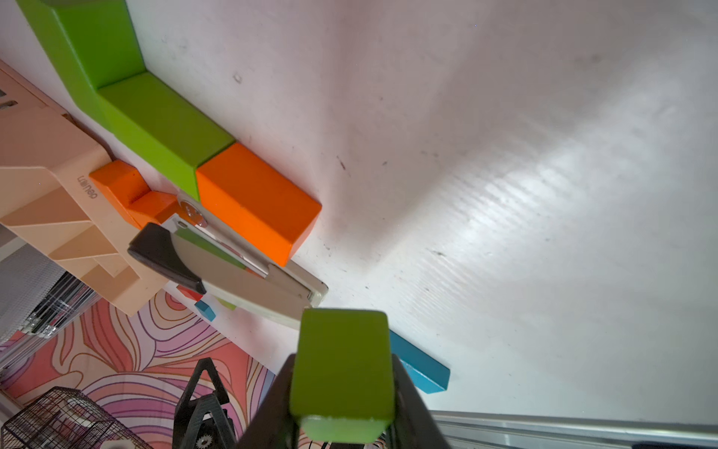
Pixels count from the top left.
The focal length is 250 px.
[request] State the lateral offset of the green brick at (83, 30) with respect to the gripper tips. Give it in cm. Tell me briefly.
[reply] For the green brick at (83, 30): 11.7 cm left.
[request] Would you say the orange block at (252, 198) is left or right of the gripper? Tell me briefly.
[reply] left
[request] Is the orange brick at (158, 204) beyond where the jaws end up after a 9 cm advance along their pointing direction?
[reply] yep
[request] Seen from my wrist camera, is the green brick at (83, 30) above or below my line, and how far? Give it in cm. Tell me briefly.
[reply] Estimate: 11.0 cm up.
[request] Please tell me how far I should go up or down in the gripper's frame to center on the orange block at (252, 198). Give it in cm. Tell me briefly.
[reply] 4.1 cm up.
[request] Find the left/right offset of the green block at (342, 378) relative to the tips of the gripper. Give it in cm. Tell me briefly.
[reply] 0.2 cm left, roughly.
